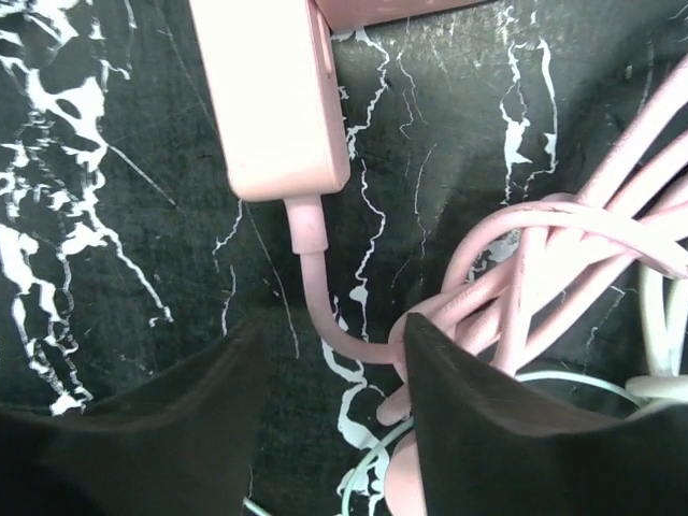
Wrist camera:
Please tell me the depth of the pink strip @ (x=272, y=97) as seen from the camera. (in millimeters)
The depth is 107 millimeters.

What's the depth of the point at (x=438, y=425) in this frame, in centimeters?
Maybe 11.3 centimeters.

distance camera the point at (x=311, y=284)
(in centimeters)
It's about 14.1 centimeters away.

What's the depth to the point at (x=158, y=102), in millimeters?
164 millimeters from the camera.

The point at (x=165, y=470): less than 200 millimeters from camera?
yes

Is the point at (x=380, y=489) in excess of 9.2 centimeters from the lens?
yes

